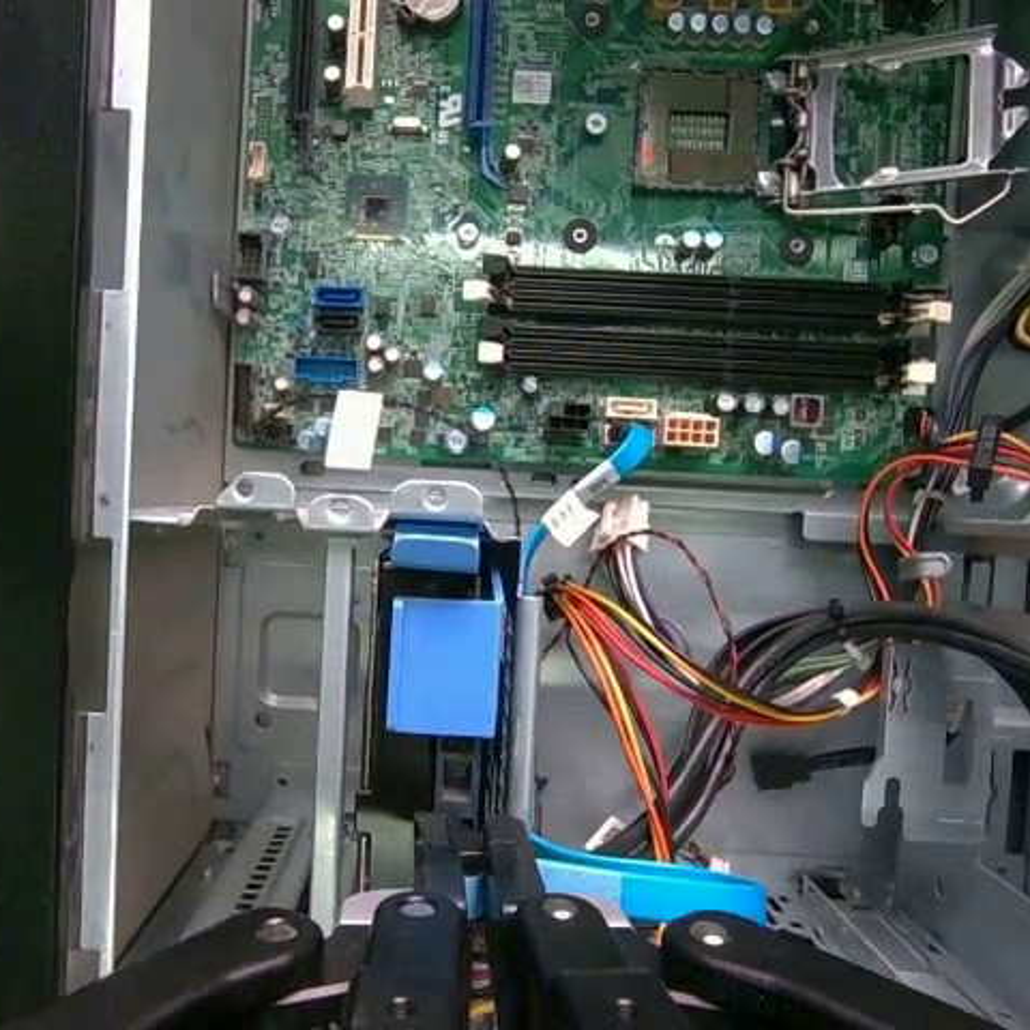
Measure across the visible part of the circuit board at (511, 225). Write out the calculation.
True size ≈ 24.4 cm
Opposite edges: (240, 214), (943, 244)
Size in the image = √((943 - 240)² + (244 - 214)²) = 704 px
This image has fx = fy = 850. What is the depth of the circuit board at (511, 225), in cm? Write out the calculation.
Depth = focal length × true size / size in the image = 850 × 24.4 / 704 = 29.5 cm
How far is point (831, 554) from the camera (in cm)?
30.5
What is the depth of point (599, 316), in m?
0.292
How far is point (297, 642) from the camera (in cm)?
32.0
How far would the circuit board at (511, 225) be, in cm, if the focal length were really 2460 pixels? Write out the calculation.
Depth = focal length × true size / size in the image = 2460 × 24.4 / 704 = 85.3 cm
